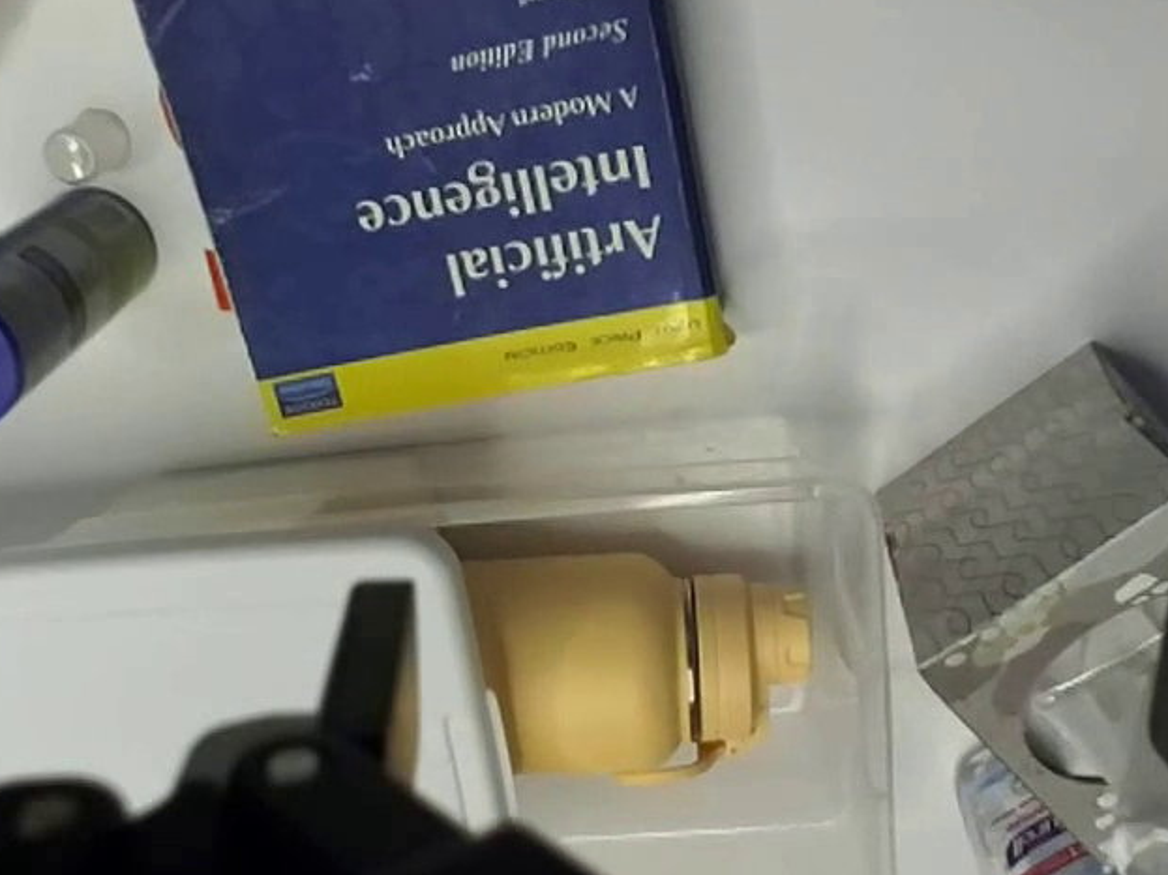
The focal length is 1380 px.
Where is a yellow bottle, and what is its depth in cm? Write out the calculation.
Position in the image: (632, 656)
Edges: (634, 553), (646, 781)
Size in the image = √((646 - 634)² + (781 - 553)²) = 228 px
Physical size ≈ 9.8 cm
Distance from the camera = focal length × physical size / size in the image = 1380 × 9.8 / 228 = 59.3 cm
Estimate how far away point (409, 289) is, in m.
0.51
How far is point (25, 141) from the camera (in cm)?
55.3
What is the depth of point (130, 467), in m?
0.61
